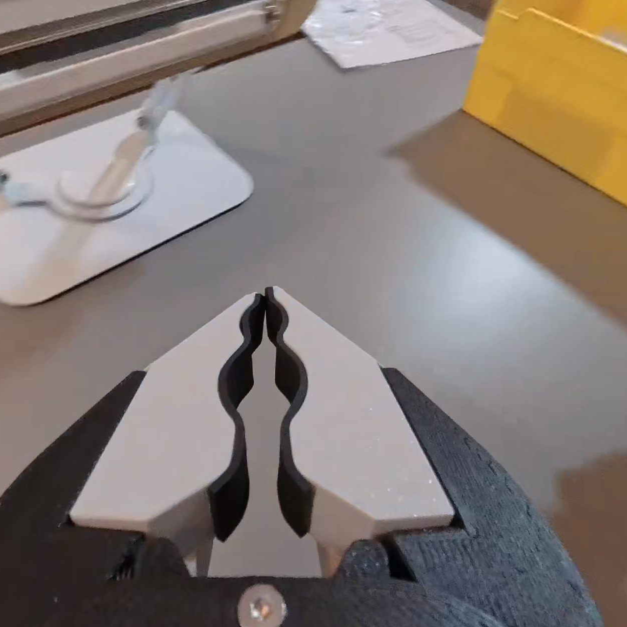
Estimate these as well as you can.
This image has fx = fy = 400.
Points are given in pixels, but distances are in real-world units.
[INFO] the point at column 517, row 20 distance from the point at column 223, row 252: 0.334 m
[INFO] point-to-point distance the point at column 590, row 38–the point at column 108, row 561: 0.475 m
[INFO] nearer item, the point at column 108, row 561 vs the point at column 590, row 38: the point at column 108, row 561
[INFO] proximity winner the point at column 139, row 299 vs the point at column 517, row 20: the point at column 139, row 299
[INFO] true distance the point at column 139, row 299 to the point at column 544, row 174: 0.401 m
